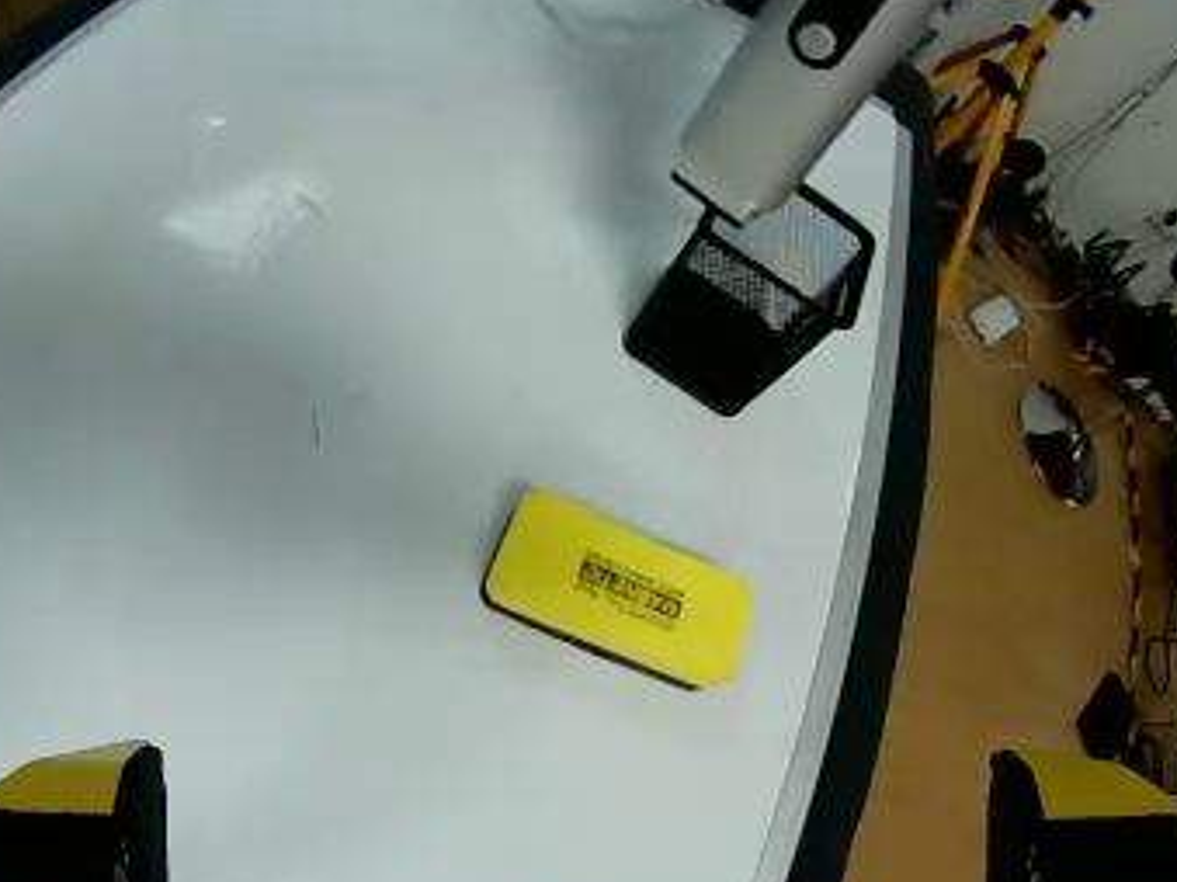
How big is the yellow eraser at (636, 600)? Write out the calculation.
Real span ≈ 10.8 cm
Edge pixels: (504, 541), (742, 647)
Apparent span = √((742 - 504)² + (647 - 541)²) = 261 px
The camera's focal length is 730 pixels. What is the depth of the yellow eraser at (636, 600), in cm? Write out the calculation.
Distance from the camera = focal length × real span / apparent span = 730 × 10.8 / 261 = 30.2 cm
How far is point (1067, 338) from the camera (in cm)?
199.2
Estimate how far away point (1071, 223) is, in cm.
220.4
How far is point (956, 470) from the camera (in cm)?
155.6
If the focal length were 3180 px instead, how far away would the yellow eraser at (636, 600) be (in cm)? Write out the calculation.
Distance from the camera = focal length × real span / apparent span = 3180 × 10.8 / 261 = 131.6 cm
